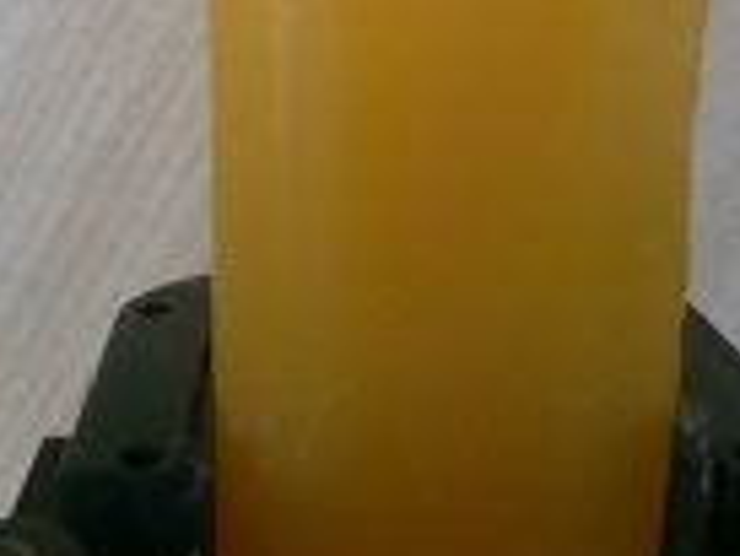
Query: I need the actual distance from the point at (126, 547) to the point at (667, 331), not the on-screen one.
Result: 1.5 inches
Query: Work out how far the point at (110, 488) is from the camera's viewpoint.
Result: 2.9 inches
Query: which is deeper the point at (126, 547) or the point at (153, 137)
Result: the point at (153, 137)
